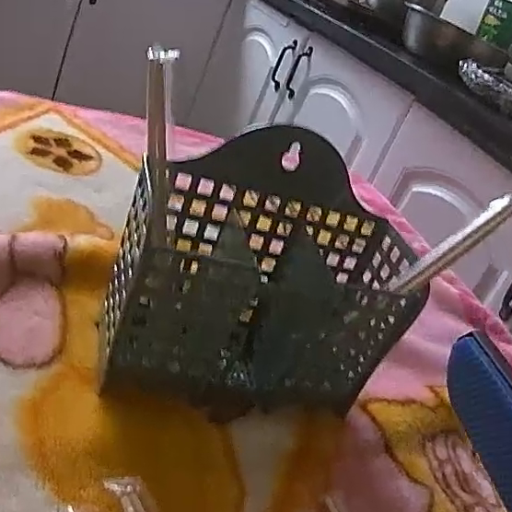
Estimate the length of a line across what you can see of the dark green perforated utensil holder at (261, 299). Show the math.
Real size: about 18.2 cm
Edges: (237, 415), (306, 128)
Size in the image = sqrt((306 - 237)^2 + (415 - 128)^2) = 295 px
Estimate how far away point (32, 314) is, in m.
0.343
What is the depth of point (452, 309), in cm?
55.1
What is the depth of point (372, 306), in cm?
31.7
